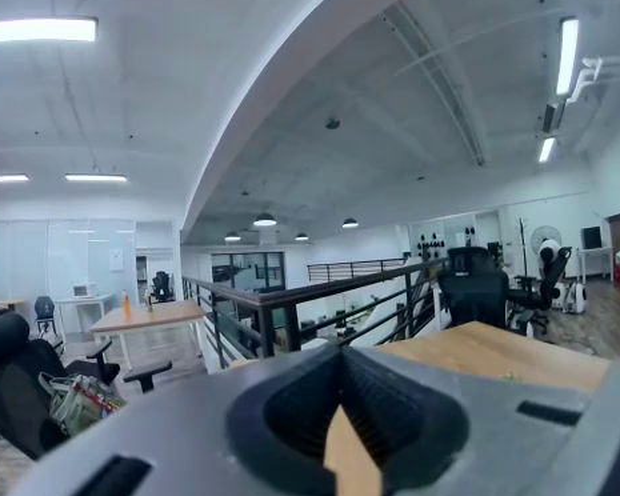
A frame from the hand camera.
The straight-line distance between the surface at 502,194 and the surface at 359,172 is 388 cm.
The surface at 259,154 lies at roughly 410 cm from the camera.
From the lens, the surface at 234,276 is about 609 cm away.
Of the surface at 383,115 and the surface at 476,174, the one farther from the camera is the surface at 476,174.
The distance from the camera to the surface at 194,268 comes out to 580 cm.
